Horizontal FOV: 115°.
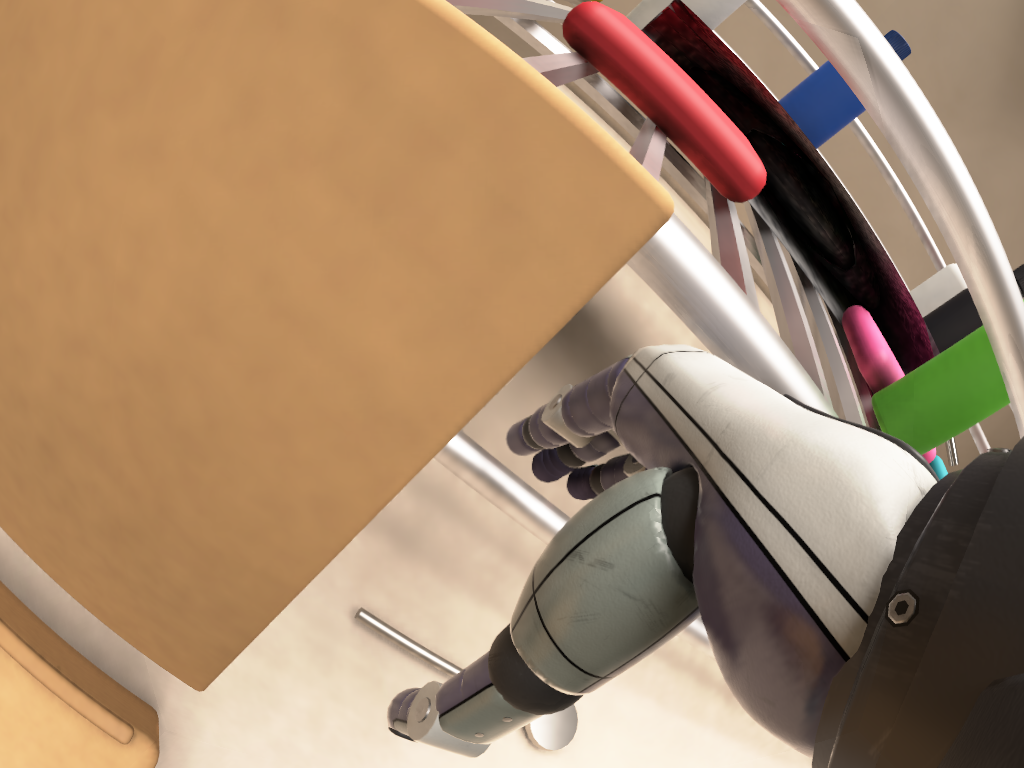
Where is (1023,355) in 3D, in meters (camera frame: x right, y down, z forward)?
(0.187, -0.010, 0.120)

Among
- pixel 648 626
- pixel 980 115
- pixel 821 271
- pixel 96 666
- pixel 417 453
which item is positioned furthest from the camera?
pixel 980 115

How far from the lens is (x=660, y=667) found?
376 mm

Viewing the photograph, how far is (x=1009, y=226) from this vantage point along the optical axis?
0.88m

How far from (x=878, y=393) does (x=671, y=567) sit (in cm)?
26.7

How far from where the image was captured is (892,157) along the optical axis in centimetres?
93.7

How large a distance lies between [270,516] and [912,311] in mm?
437

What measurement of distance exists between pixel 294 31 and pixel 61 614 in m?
0.27

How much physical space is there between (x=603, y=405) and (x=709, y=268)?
5.6cm

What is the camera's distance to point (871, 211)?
3.412 feet

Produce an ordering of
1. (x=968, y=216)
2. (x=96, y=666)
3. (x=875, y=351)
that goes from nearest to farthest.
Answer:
(x=968, y=216)
(x=96, y=666)
(x=875, y=351)

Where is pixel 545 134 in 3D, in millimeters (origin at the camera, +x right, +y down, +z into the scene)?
(2, -17, 32)

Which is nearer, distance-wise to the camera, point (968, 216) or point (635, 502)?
point (635, 502)

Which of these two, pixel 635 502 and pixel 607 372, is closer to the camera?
pixel 635 502

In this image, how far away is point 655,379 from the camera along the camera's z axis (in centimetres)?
10.9

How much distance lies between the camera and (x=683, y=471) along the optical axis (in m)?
0.09

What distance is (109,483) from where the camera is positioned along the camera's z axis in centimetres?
4.8

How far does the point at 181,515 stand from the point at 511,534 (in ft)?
1.06

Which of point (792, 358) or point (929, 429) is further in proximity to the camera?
point (929, 429)

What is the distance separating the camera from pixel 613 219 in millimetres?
34

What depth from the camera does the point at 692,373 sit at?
0.10 meters

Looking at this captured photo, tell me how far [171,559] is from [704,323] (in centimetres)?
15.4

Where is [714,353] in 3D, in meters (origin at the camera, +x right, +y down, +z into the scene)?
(0.069, -0.010, 0.164)
